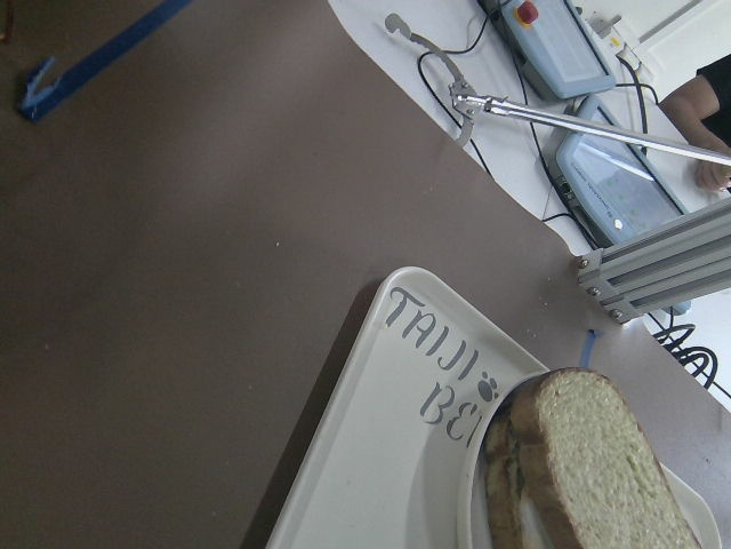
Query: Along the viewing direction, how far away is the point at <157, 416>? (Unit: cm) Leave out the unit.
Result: 24.0
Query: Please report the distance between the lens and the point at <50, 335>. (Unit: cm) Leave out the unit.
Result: 22.7
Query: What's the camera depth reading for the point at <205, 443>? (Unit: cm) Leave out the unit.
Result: 24.8
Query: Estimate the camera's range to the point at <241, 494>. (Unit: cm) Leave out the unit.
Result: 24.9
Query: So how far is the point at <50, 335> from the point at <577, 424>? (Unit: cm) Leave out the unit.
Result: 29.1
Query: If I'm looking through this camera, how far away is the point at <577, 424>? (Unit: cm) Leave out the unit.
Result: 32.8
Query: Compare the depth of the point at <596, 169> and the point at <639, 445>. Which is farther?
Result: point at <596, 169>
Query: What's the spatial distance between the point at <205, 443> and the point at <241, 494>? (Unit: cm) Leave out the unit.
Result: 3.0
